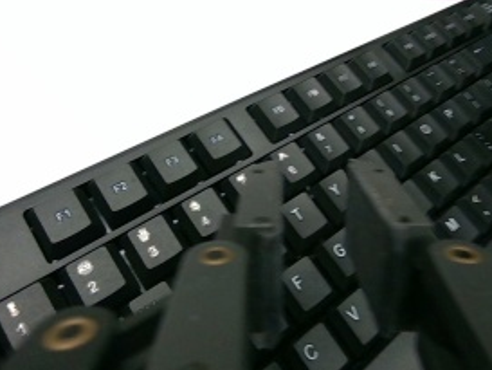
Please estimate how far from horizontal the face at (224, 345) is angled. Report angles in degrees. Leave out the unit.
42
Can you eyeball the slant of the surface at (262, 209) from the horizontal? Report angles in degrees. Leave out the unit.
39
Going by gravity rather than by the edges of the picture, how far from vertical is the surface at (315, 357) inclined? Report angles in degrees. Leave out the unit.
87
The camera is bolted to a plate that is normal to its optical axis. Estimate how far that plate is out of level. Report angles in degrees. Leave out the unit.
28
